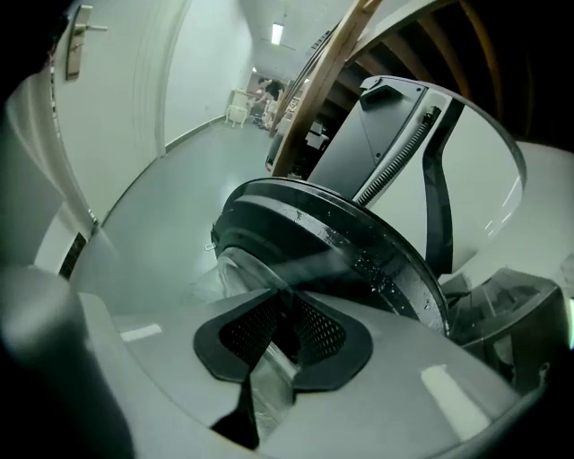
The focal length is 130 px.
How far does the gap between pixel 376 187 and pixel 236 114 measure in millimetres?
3191

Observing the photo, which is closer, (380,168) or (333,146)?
(380,168)

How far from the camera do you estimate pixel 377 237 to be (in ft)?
0.278

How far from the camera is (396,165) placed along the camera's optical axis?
0.288 meters

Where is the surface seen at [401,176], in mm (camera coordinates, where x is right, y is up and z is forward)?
(294, 121, 281)

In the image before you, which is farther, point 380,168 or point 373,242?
point 380,168

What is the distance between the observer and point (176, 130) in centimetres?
108.7

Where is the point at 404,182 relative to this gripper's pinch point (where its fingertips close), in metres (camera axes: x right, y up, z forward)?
(0.305, 0.156, 0.168)

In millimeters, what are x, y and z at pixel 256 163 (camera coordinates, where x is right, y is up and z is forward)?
(-386, 734, 1579)

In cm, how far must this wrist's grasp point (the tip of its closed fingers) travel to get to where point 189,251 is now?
77.4

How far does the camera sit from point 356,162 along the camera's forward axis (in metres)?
0.400

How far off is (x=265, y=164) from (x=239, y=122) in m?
1.831

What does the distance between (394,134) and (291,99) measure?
2313 mm

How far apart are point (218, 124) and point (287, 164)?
2.118 metres

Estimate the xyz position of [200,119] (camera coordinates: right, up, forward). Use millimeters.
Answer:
(-1297, 1545, 1532)

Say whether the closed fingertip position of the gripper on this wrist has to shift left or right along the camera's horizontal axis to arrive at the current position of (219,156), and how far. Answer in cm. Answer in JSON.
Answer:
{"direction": "left", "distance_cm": 77.9}

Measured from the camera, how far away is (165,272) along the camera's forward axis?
52.5 cm

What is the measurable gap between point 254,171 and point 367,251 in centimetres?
153.2

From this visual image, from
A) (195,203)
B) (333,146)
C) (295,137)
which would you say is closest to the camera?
(333,146)

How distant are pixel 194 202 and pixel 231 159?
828 millimetres

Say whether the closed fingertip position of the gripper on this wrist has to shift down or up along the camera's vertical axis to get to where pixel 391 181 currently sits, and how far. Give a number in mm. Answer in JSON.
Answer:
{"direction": "up", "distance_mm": 164}

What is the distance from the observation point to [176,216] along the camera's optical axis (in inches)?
29.26

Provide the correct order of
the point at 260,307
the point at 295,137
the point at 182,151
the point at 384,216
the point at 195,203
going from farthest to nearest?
the point at 182,151 > the point at 295,137 > the point at 195,203 > the point at 384,216 > the point at 260,307

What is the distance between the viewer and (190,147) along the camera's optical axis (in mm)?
1301

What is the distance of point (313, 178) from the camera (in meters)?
0.612

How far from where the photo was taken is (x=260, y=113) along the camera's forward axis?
10.290 ft
